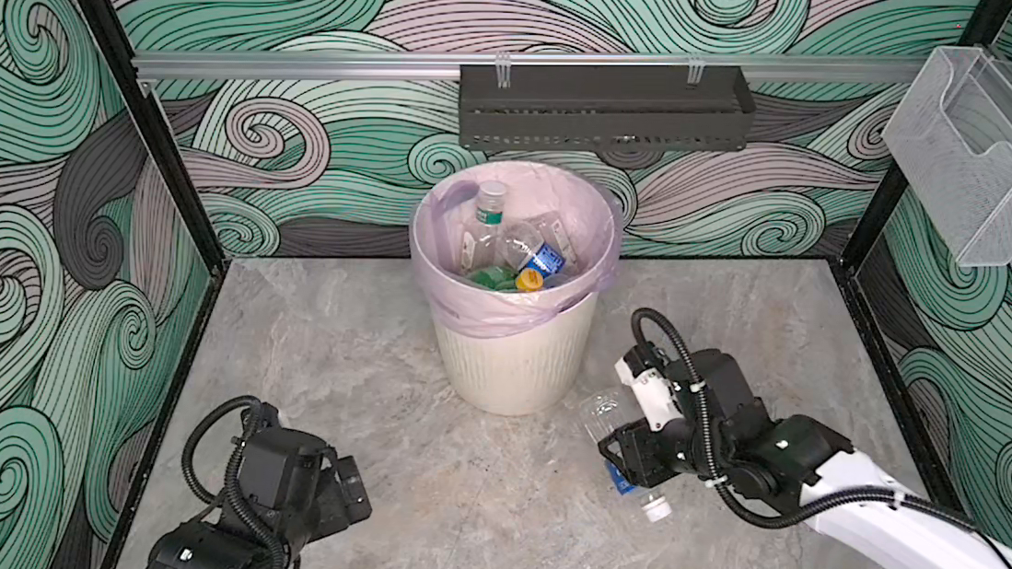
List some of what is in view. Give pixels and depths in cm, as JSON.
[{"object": "green bottle", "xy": [496, 278], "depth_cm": 92.1}, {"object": "clear bottle green cap", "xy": [486, 249], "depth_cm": 97.1}, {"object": "pink bin liner bag", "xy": [447, 204], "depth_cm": 94.1}]
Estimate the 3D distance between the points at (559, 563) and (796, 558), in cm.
31.5
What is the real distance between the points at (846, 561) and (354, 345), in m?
0.79
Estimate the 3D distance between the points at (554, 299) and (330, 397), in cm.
43.8
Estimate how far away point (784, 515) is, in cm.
57.2
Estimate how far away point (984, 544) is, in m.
0.47
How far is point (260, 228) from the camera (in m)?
1.23
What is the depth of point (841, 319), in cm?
115.6
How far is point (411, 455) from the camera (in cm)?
98.1
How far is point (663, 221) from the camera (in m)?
1.22
